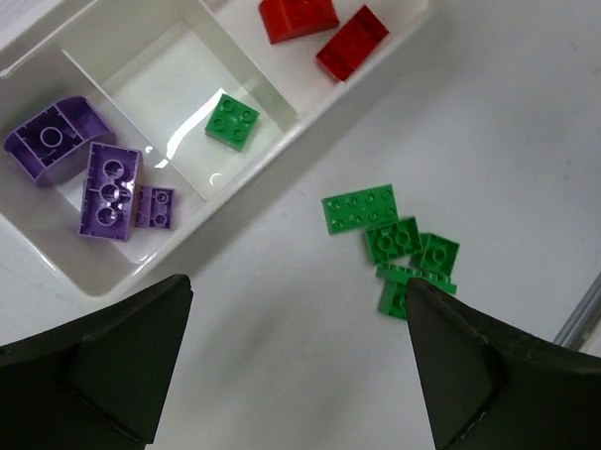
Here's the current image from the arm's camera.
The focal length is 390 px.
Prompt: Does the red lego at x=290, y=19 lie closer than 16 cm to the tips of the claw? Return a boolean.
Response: false

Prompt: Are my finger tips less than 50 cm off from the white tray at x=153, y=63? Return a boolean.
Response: true

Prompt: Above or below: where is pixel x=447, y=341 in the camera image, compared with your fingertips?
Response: below

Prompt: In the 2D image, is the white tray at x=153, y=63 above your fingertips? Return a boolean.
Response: true

